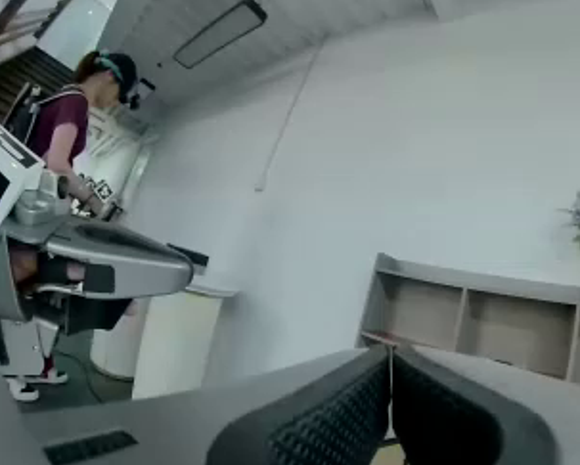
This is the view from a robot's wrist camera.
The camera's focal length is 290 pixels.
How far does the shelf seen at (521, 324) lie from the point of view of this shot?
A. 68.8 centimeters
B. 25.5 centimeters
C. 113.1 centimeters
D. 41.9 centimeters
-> A
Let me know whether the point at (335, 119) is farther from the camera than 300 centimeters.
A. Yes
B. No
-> B
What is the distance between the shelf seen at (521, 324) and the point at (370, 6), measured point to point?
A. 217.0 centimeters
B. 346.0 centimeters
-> A
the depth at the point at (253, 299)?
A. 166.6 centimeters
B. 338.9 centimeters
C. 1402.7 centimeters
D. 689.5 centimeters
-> A
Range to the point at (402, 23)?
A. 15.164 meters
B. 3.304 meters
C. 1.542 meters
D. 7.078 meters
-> C
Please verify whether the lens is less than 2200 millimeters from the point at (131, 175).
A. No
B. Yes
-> A
